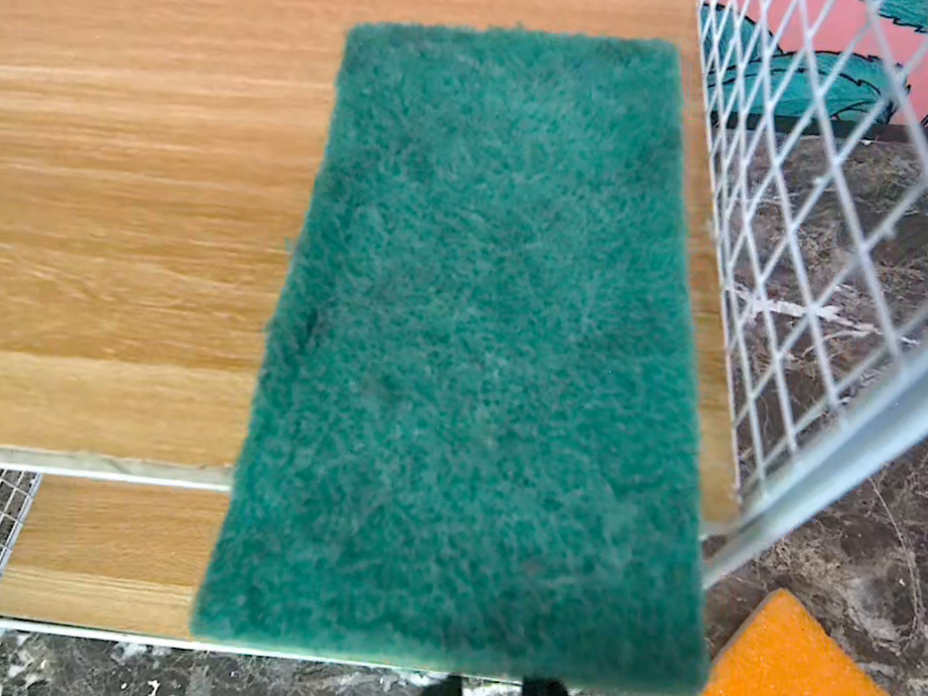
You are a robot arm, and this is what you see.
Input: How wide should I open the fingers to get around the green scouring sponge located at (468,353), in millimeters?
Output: About 66 mm.
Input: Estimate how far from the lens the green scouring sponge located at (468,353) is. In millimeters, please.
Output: I'd say 104 mm.
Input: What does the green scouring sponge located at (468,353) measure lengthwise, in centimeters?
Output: Around 11 cm long.
